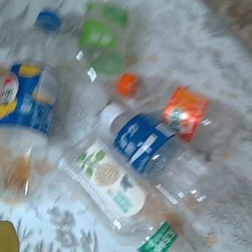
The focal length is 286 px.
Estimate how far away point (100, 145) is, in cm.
28.4
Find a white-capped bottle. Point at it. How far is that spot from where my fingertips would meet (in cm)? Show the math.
Where the fingertips would meet: at (158, 233), depth ≈ 9.3 cm
White-capped bottle: at (142, 141), depth ≈ 29.2 cm
Ahead = object depth - fingertip depth = 29.2 - 9.3 = 19.9 cm
Right of the fingertips ≈ -1.4 cm
Down from the fingertips ≈ -1.9 cm
Straight-line distance = √(ahead² + right² + down²) = √(19.9² + (-1.4)² + (-1.9)²) = 20.0 cm
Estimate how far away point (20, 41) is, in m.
0.380
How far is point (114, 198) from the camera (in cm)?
26.2
